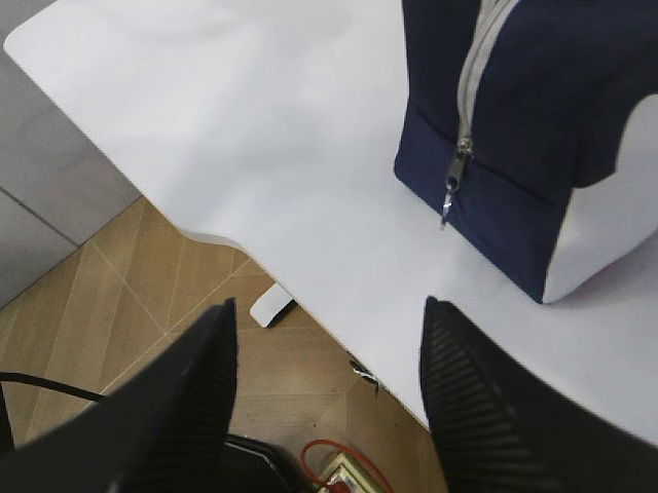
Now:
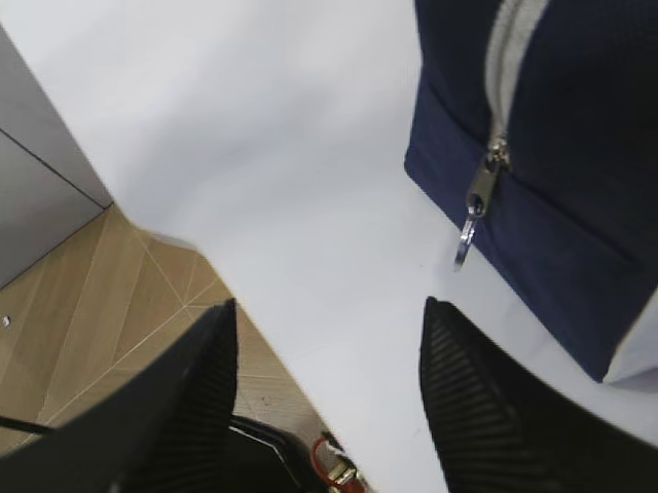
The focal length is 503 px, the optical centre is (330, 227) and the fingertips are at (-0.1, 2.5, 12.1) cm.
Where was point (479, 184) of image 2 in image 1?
[453, 169]
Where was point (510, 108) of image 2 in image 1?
[472, 116]
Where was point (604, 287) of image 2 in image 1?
[536, 225]
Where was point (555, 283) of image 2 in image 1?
[507, 231]
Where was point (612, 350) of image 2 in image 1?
[544, 274]
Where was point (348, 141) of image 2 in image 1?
[346, 157]
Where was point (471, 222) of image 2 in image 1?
[450, 196]
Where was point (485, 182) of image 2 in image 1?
[457, 167]
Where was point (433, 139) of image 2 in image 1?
[417, 144]
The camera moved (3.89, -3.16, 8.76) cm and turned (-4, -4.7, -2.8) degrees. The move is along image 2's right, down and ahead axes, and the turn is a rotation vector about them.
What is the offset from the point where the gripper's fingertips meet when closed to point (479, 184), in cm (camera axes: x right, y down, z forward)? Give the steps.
In image 1: (453, 169)
Lens distortion: small
Without the rotation = (453, 169) rotated by (4, 4.7, 2.8) degrees = (503, 139)
Shift in y = 139 - 184 = -45 px
Pixels from centre = 139 - 227 = -88 px
Depth = (focal length * move down - pixels from centre * move ahead) / shift = (503 * (-3.16) - (-88) * 8.76) / (-45) = (-1589.48 - (-770.88)) / (-45) = -818.6 / (-45) = 18.2 cm
Right of the camera = (x - centre x) * depth / focal length = (479 - 330) * 18.2 / 503 = 5.4 cm
Down from the camera = (y - centre y) * depth / focal length = (184 - 227) * 18.2 / 503 = -1.6 cm
Offset = (right, down, depth) - fingertips = (5.4, -1.6, 18.2) - (-0.1, 2.5, 12.1) = (5.5, -4.1, 6.1) cm
Between the fingers? no
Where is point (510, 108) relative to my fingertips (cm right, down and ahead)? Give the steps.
In image 1: (472, 116)
Lens distortion: small
Without the rotation = (472, 116) rotated by (4, 4.7, 2.8) degrees = (527, 83)
Shift in y = 83 - 108 = -25 px
Pixels from centre = 83 - 227 = -144 px
Depth = (focal length * move down - pixels from centre * move ahead) / shift = (503 * (-3.16) - (-144) * 8.76) / (-25) = (-1589.48 - (-1261.44)) / (-25) = -328.04 / (-25) = 13.1 cm
Right of the camera = (x - centre x) * depth / focal length = (510 - 330) * 13.1 / 503 = 4.7 cm
Down from the camera = (y - centre y) * depth / focal length = (108 - 227) * 13.1 / 503 = -3.1 cm
Offset = (right, down, depth) - fingertips = (4.7, -3.1, 13.1) - (-0.1, 2.5, 12.1) = (4.8, -5.6, 1.0) cm
Between the fingers? no
